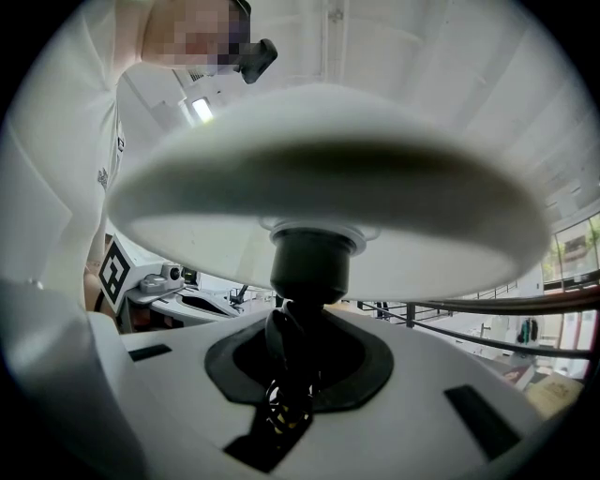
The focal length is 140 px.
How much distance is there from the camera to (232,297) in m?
3.99

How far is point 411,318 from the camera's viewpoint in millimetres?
1038
